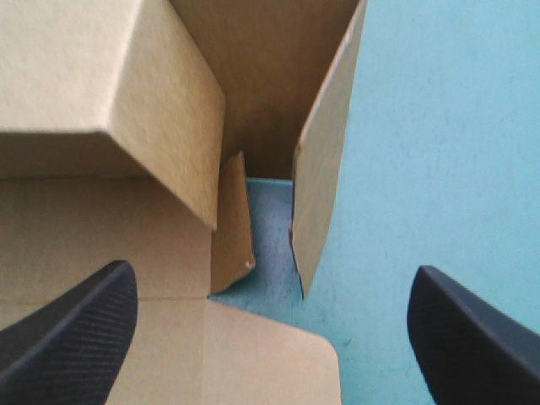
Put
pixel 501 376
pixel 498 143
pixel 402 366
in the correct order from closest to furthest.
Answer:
pixel 501 376
pixel 402 366
pixel 498 143

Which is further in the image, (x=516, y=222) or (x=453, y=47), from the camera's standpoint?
(x=453, y=47)

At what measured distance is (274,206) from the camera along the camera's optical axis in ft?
1.154

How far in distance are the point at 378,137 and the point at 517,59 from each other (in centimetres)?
15.7

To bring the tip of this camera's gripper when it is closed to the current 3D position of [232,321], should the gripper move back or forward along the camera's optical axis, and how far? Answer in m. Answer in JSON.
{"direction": "forward", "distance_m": 0.197}

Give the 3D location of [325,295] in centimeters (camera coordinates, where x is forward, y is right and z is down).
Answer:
(32.6, 4.4, 8.8)

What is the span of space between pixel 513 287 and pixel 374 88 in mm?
201

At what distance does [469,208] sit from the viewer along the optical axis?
34.7 centimetres

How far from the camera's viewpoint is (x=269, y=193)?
0.356m

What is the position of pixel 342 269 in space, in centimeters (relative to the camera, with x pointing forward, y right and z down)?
(33.2, 5.9, 6.9)

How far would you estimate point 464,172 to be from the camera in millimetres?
358

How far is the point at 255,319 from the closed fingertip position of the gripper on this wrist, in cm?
21.1

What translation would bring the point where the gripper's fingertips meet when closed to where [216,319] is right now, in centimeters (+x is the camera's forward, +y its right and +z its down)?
(19.8, -4.1, 7.2)

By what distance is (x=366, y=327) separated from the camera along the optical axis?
0.317 metres

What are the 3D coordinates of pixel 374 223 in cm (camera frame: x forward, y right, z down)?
(34.5, 8.7, 3.3)

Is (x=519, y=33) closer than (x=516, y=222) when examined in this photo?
No

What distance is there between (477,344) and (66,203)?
0.344 metres

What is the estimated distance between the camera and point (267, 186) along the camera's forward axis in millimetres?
358

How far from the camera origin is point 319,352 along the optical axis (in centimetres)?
31.0

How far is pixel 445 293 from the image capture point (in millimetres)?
101

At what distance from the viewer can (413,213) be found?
0.347 metres

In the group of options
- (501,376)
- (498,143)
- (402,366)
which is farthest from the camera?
(498,143)

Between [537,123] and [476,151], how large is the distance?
63 millimetres

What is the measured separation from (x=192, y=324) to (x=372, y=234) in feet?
0.520

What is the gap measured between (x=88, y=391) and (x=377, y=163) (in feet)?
1.007

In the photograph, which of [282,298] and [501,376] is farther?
[282,298]

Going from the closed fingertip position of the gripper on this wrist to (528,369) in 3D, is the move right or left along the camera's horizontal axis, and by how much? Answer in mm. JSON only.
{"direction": "right", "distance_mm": 43}
